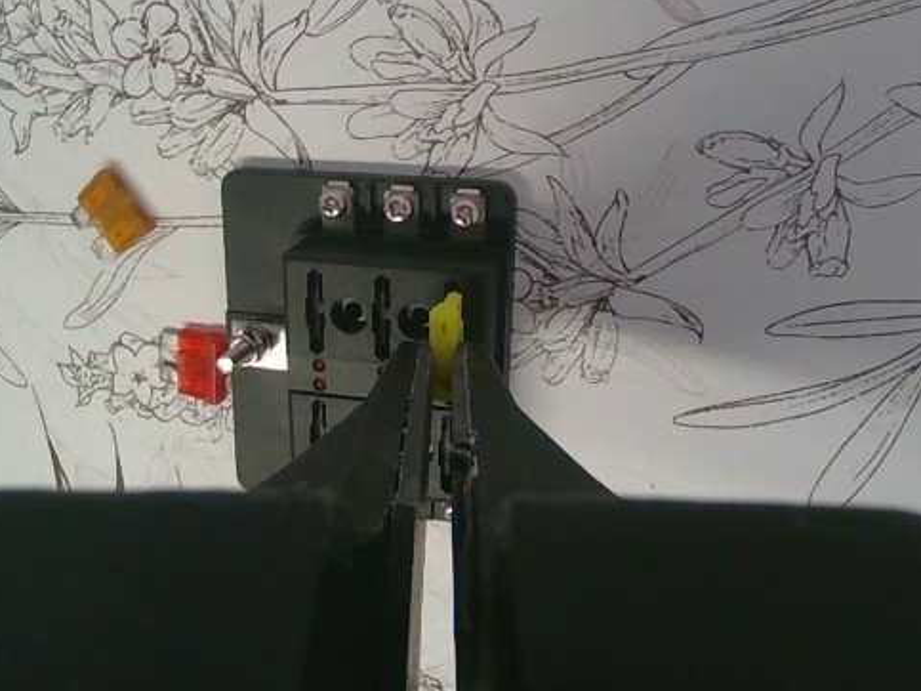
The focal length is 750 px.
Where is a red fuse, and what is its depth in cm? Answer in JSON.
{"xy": [193, 363], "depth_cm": 19.6}
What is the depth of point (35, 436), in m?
0.219
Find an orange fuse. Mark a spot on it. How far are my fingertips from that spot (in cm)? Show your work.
Where the fingertips would meet: at (421, 362), depth ≈ 14.9 cm
Orange fuse: at (113, 209), depth ≈ 18.9 cm
Ahead = object depth - fingertip depth = 18.9 - 14.9 = 4.0 cm
Right of the fingertips ≈ -8.0 cm
Down from the fingertips ≈ -3.4 cm
Distance = sqrt(ahead^2 + right^2 + down^2) = sqrt(4.0^2 + (-8.0)^2 + (-3.4)^2) = 9.6 cm
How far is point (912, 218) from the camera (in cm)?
15.2
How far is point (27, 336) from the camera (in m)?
0.210
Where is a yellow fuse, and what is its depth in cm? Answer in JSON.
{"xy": [445, 327], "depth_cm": 14.6}
